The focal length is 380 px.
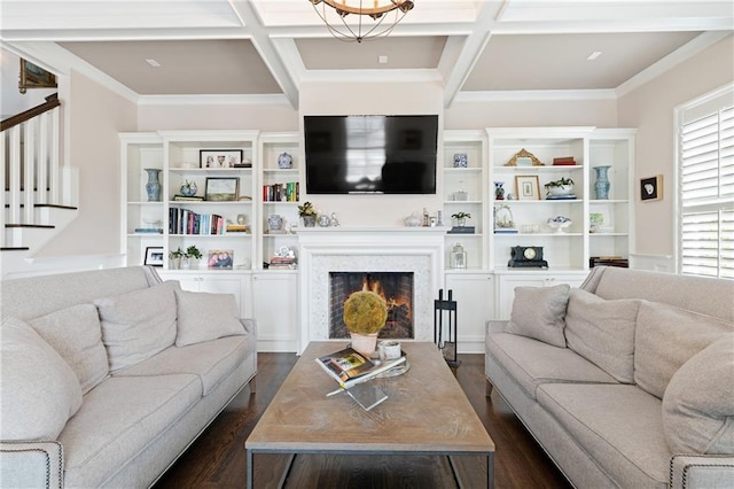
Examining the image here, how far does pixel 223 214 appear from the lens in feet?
14.9

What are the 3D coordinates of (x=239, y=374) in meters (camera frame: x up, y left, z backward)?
(-0.90, 0.88, -2.63)

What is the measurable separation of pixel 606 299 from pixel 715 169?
1642mm

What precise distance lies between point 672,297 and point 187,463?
275 cm

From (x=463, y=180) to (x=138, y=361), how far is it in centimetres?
362

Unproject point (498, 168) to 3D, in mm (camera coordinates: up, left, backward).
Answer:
(829, -1428, -4145)

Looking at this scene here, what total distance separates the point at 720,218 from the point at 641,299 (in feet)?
4.98

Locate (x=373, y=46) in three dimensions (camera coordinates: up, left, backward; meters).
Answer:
(1.70, -0.05, -3.27)

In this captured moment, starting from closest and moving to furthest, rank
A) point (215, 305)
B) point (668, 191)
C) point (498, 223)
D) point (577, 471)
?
point (577, 471) < point (215, 305) < point (668, 191) < point (498, 223)

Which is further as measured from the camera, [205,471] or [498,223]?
[498,223]

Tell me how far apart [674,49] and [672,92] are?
1.21 feet

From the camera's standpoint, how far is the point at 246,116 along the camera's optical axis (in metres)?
4.51

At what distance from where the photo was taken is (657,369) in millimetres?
1755

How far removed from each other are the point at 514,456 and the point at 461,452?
3.20 ft

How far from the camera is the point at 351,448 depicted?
140 centimetres

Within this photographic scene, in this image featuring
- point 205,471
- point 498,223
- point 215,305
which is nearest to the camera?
point 205,471

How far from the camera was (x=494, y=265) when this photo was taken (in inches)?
172

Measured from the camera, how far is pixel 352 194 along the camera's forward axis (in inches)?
155

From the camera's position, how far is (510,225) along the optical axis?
14.2ft

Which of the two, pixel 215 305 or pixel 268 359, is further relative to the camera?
pixel 268 359

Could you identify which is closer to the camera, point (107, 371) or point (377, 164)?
point (107, 371)

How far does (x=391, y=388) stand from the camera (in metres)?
1.90

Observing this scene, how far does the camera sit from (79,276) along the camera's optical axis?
227 centimetres
